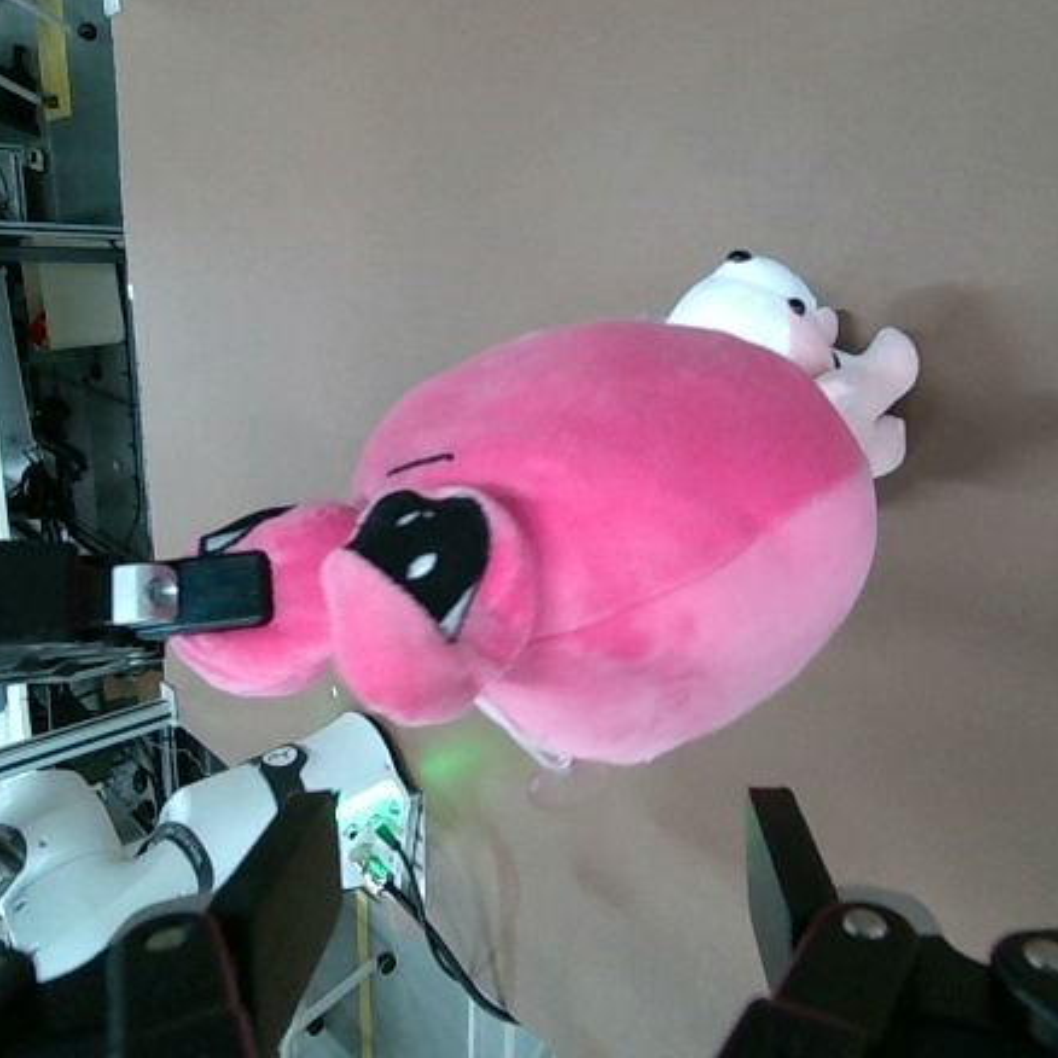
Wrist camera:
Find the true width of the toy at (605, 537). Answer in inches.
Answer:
4.8
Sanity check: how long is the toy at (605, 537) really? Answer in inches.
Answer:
6.9
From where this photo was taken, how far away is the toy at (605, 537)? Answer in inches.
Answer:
9.1
